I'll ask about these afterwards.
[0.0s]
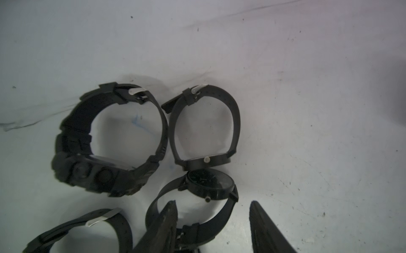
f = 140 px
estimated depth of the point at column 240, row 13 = 148 mm
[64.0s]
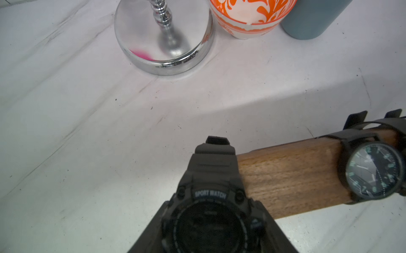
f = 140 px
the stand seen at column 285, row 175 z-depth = 106 mm
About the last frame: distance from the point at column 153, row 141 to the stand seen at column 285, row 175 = 159 mm
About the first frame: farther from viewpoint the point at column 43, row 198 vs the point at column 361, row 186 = The point at column 361, row 186
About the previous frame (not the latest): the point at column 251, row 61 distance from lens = 147 mm
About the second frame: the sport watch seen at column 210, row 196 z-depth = 66 mm
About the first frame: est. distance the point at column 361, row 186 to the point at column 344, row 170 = 26 mm
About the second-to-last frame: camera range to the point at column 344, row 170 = 149 mm
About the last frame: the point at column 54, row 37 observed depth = 219 mm
